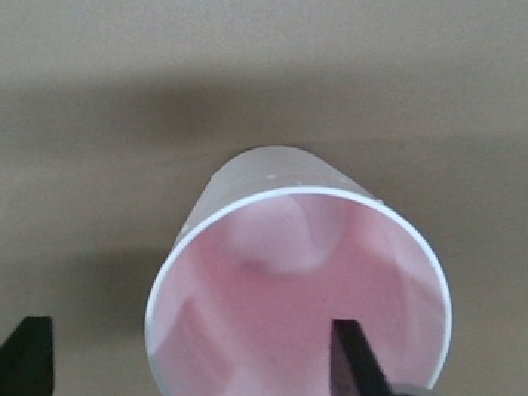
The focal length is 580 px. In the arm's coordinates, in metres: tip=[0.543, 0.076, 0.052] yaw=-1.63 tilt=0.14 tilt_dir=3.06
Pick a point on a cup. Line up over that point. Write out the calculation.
Cup: at (260, 281)
Where the gripper would land: (192, 340)
Error right in the picture ≈ 0.022 m
Error up in the picture ≈ -0.009 m (measured parallel to the ground, though from here the point appears above the landing spot)
Picture right, in the arm's axes = (cos(yaw), sin(yaw)) = (cos(-1.63), sin(-1.63)) = (-0.059, -0.998)
Picture up, in the arm's axes = (-sin(yaw), cos(yaw)) = (0.998, -0.059)
Move = error right × picture right + error up × picture up = 0.022 × (-0.059, -0.998) + (-0.009) × (0.998, -0.059) = (-0.010, -0.021) m
Goal = tip + move = (0.543, 0.076) + (-0.010, -0.021) = (0.533, 0.055) m
Length of the move = √((-0.010)² + (-0.021)²) = 0.023 m
Already lined up (within 0.02 m)? 0.023 ≥ 0.02, so no
